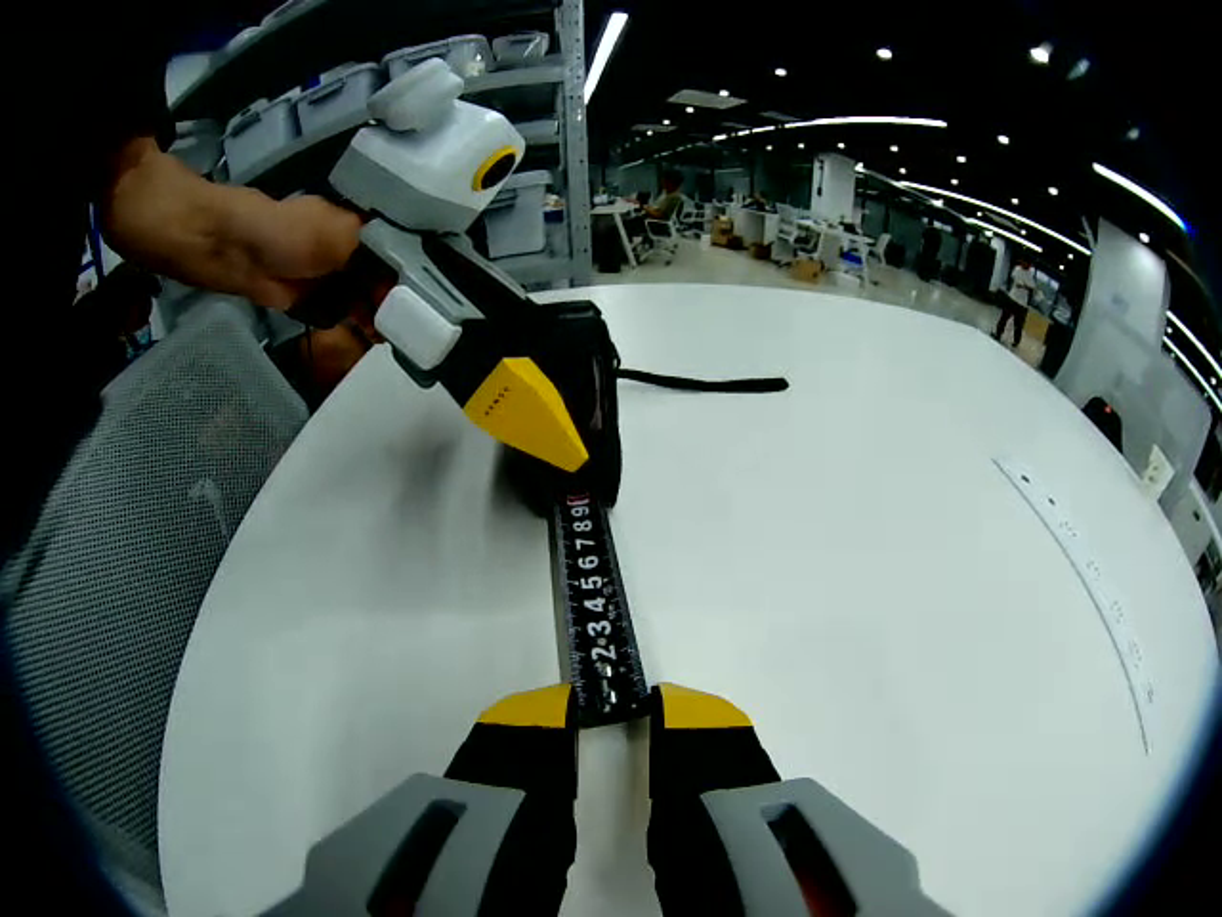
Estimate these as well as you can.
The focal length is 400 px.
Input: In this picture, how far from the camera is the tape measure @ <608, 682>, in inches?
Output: 4.5
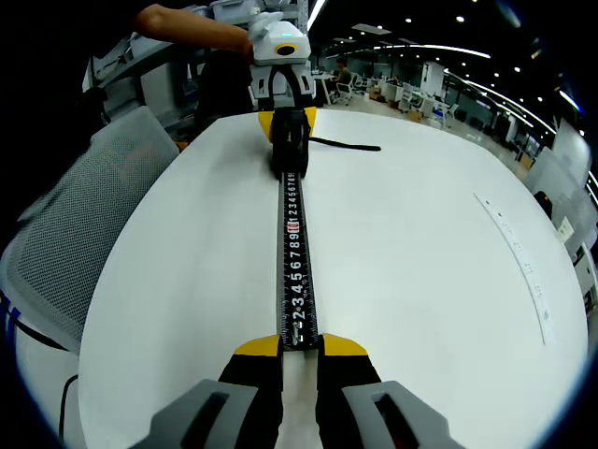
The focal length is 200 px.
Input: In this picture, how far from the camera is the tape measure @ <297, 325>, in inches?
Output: 4.7
